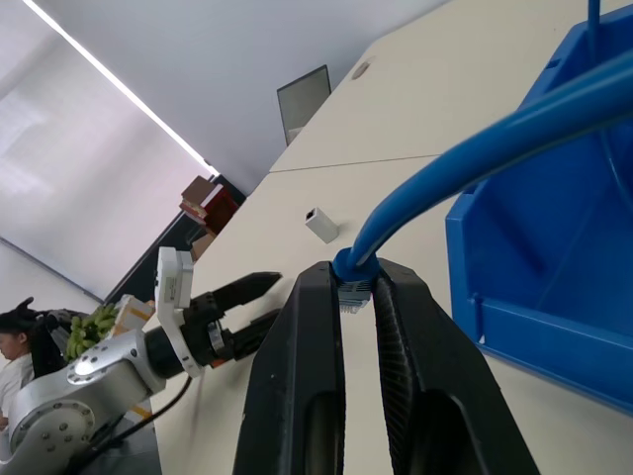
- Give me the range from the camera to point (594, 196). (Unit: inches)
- 8.1 inches.
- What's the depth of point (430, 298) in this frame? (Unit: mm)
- Looks like 76 millimetres.
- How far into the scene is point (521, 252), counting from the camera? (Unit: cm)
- Somewhere near 17.7 centimetres.
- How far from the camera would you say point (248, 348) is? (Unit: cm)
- Around 35.2 centimetres.
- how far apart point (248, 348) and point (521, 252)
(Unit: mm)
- ~251 millimetres
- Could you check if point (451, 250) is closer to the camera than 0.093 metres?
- No
